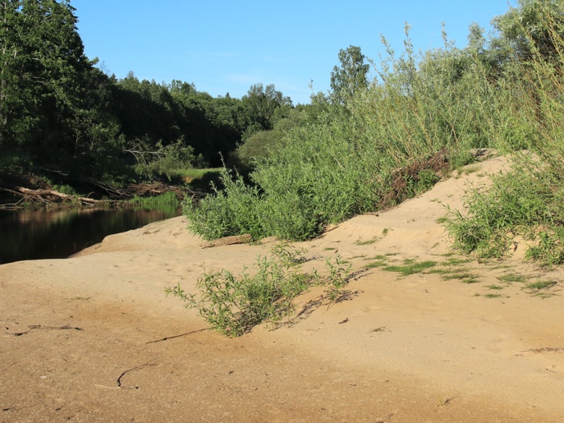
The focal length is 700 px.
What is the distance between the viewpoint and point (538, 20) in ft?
62.1

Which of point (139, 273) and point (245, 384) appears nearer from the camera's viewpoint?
point (245, 384)

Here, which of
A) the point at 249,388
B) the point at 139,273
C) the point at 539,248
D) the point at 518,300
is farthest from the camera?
the point at 139,273

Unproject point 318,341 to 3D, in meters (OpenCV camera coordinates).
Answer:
(0.30, 1.08, 5.92)

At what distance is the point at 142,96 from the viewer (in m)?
67.2

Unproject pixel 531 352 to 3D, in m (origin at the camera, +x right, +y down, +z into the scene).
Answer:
(1.78, 1.00, 5.08)

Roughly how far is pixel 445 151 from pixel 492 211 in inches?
149

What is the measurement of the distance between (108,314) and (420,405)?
3.99 m

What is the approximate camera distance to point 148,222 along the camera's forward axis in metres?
23.6

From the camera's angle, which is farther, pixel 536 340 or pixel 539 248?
pixel 539 248

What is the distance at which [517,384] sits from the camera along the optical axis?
181 inches

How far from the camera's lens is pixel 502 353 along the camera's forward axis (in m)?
5.13

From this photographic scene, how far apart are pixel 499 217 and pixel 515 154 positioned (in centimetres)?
87

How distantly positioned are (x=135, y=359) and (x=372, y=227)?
5.27 meters

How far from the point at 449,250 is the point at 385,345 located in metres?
3.40

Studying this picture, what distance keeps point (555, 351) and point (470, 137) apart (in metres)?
7.30

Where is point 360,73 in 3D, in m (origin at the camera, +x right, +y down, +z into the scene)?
(3.03, -5.30, 26.77)

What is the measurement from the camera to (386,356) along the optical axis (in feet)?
17.5

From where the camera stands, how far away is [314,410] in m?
4.48

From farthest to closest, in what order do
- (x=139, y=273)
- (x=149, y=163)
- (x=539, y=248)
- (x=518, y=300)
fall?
1. (x=149, y=163)
2. (x=139, y=273)
3. (x=539, y=248)
4. (x=518, y=300)

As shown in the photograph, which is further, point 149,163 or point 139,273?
point 149,163

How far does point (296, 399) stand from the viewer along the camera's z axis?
4673 mm

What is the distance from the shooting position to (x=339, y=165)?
42.2 ft
